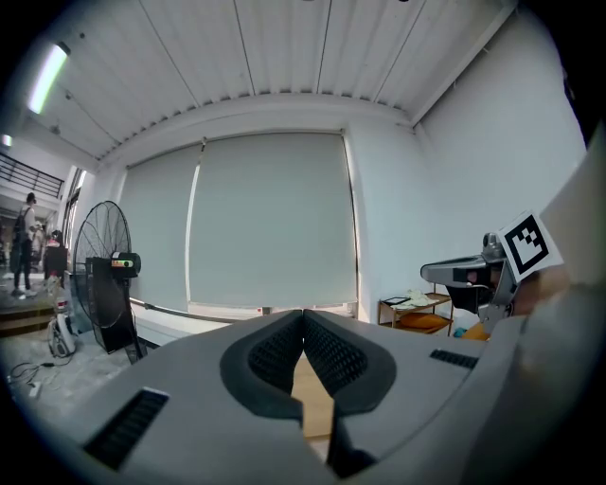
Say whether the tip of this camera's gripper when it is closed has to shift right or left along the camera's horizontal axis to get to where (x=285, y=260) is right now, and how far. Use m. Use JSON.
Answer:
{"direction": "left", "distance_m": 0.196}

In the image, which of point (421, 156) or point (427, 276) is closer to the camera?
point (427, 276)

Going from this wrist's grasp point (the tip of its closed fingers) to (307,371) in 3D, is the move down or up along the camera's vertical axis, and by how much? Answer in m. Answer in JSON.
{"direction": "down", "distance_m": 0.765}

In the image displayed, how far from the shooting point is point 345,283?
1451mm

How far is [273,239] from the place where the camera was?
146.5 centimetres

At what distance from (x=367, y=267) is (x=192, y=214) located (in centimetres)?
201.6

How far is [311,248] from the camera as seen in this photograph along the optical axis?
4.842 ft

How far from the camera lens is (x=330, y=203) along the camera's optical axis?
5.087 feet

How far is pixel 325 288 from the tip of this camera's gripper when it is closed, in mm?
1420

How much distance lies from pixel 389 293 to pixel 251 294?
138.2 cm

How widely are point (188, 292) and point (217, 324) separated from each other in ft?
1.627

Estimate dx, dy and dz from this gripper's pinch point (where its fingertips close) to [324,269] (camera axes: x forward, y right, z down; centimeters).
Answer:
(134.7, 20.3, 27.2)

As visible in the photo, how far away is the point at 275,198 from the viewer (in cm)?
152.1

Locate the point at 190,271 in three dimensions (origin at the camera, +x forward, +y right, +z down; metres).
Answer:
(1.367, -1.288, 0.380)

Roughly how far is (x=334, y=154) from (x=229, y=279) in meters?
1.913

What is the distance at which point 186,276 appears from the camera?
136.5 cm

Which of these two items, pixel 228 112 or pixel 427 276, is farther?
pixel 228 112

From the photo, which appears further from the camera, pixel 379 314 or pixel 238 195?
pixel 238 195

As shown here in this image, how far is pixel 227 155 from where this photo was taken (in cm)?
156.2

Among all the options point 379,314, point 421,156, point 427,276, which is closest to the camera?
point 427,276

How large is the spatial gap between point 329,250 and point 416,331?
1132mm

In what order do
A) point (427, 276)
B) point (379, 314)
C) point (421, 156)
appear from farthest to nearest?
1. point (421, 156)
2. point (379, 314)
3. point (427, 276)

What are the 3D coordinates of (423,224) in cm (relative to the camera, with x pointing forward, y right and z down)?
(134.8, 135.8, -14.9)

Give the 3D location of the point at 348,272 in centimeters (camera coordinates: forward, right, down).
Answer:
(146.9, 48.0, 36.5)

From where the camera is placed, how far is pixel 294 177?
156.5cm

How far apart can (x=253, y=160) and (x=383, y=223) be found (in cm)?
163.5

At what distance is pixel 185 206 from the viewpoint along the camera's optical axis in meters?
1.460
